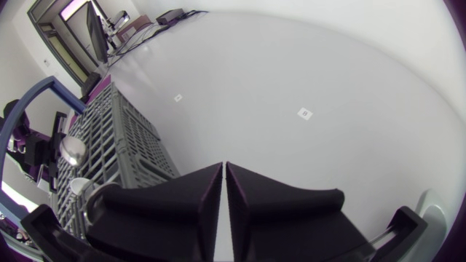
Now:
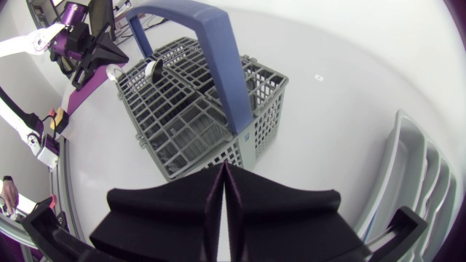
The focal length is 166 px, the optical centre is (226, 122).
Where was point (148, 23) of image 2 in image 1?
[144, 37]
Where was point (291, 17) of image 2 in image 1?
[285, 13]
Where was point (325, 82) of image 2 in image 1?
[315, 122]
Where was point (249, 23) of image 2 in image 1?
[232, 29]
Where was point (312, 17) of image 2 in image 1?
[310, 10]
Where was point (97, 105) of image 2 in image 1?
hidden
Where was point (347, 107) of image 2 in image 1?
[343, 172]
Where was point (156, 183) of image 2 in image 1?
hidden
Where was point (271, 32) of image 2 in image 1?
[254, 39]
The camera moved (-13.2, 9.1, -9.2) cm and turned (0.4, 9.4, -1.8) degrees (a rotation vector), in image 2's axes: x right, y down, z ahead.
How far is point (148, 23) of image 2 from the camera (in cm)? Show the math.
Match in image 1: (144, 37)
Lens distortion: too large to triangulate
Depth by eye ≈ 86.6 cm
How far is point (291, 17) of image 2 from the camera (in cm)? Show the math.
Match in image 1: (285, 13)
Lens distortion: too large to triangulate
Depth by eye ≈ 51.1 cm
